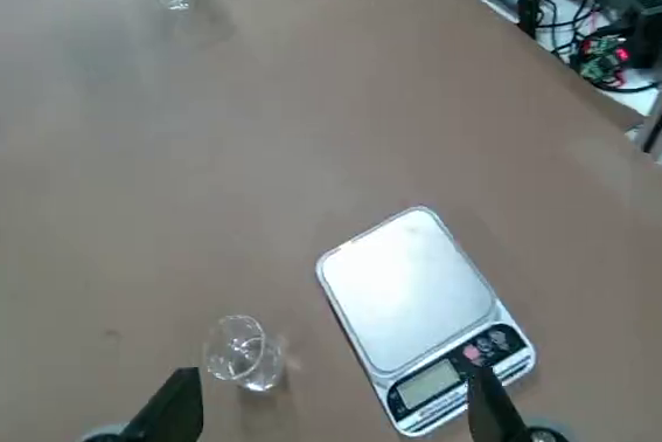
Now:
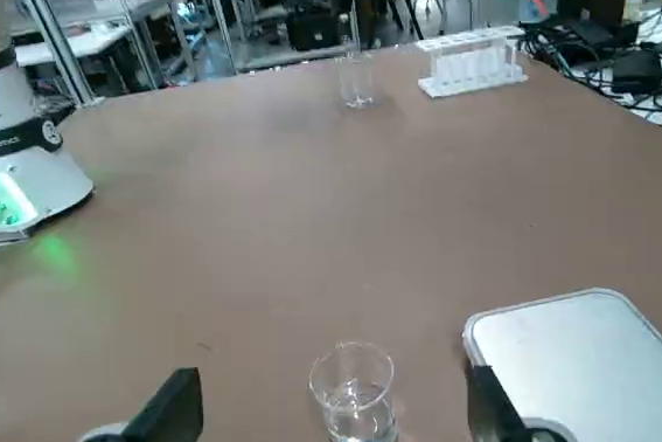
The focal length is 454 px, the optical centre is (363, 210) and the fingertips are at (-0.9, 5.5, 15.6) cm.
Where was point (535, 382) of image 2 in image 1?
[371, 305]
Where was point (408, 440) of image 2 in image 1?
[293, 363]
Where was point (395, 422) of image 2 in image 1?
[281, 352]
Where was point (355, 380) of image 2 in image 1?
[236, 339]
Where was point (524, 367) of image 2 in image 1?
[362, 294]
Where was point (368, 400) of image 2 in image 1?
[254, 355]
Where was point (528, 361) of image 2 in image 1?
[364, 288]
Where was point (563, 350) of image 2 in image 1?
[389, 272]
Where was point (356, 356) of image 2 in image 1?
[233, 326]
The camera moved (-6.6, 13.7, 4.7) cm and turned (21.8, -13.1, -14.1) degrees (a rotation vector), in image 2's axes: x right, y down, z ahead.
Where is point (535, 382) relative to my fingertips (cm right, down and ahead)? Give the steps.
Same point in image 1: (371, 305)
Lens distortion: small
Corrected for the turn = (371, 305) rotated by (-21.8, 13.1, 14.1) degrees = (435, 530)
Parallax in y = 530 - 382 = 148 px
Pixels from centre = 530 - 210 = 320 px
Depth = (focal length * move down - pixels from centre * move ahead) / parallax = (454 * 13.7 - 320 * 4.7) / 148 = (6219.8 - 1504) / 148 = 4715.8 / 148 = 31.9 cm
Right of the camera ≈ 12.2 cm
Down from the camera ≈ 12.3 cm
Offset = (right, down, depth) - fingertips = (12.2, 12.3, 31.9) - (-0.9, 5.5, 15.6) = (13.1, 6.8, 16.3) cm
Is that point where the fingertips would close? no
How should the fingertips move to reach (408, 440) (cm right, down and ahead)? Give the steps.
Same point in image 1: (293, 363)
Lens distortion: small
Corrected for the turn = (293, 363) rotated by (-21.8, 13.1, 14.1) degrees = (327, 574)
Parallax in y = 574 - 440 = 134 px
Pixels from centre = 574 - 210 = 364 px
Depth = (focal length * move down - pixels from centre * move ahead) / parallax = (454 * 13.7 - 364 * 4.7) / 134 = (6219.8 - 1710.8) / 134 = 4509 / 134 = 33.6 cm
Right of the camera = (x - centre x) * depth / focal length = (408 - 363) * 33.6 / 454 = 3.3 cm
Down from the camera = (y - centre y) * depth / focal length = (440 - 210) * 33.6 / 454 = 17.0 cm
Offset = (right, down, depth) - fingertips = (3.3, 17.0, 33.6) - (-0.9, 5.5, 15.6) = (4.2, 11.5, 18.0) cm
Is that point where the fingertips would close? no
